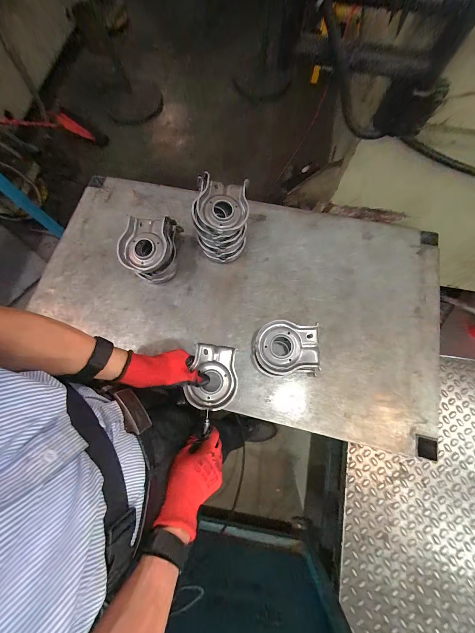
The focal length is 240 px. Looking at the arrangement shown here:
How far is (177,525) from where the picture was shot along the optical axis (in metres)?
0.326

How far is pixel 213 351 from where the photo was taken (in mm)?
487

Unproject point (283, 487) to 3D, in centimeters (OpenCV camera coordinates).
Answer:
(20.9, 77.3, 106.2)

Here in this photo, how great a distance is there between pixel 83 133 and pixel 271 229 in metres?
1.897

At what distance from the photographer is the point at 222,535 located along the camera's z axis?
0.895m

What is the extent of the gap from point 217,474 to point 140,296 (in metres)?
0.398

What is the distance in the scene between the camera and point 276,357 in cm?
47.0

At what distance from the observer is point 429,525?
768 millimetres

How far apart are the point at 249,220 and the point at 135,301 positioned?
0.341 m

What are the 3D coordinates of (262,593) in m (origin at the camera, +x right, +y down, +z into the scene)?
(0.070, 0.795, 0.673)

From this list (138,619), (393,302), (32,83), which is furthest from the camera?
(32,83)

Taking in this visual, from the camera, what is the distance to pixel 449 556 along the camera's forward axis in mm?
752

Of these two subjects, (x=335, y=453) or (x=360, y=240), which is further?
(x=335, y=453)

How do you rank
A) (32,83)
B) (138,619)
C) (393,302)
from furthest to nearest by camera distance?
(32,83) → (393,302) → (138,619)

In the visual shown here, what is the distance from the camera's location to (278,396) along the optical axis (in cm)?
46.9

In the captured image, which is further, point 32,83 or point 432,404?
point 32,83

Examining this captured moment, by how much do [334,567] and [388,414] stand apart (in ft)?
2.402

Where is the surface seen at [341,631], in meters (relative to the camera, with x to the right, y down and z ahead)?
(0.257, 0.777, 0.580)

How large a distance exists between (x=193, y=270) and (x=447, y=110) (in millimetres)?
512

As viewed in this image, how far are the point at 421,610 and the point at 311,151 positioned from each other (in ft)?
5.766

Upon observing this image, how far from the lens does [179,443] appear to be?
40.8cm

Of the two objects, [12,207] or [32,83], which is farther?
[32,83]

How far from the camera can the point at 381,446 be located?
442 millimetres
